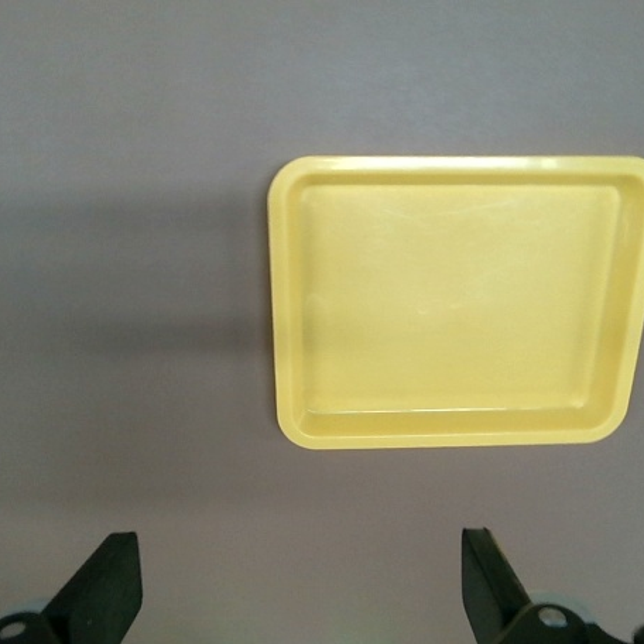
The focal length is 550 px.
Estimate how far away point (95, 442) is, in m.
0.54
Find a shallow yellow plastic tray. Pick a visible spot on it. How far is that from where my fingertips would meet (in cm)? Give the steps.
Where the fingertips would meet: pixel (302, 540), depth ≈ 16.4 cm
Shallow yellow plastic tray: pixel (293, 295), depth ≈ 47.9 cm
Forward = object depth − fingertip depth = 47.9 − 16.4 = 31.5 cm
Right of the fingertips ≈ -2.8 cm
Down from the fingertips ≈ -9.9 cm
Total distance = √(forward² + right² + down²) = √(31.5² + (-2.8)² + (-9.9)²) = 33.1 cm
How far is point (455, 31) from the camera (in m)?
0.43
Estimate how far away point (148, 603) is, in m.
0.60
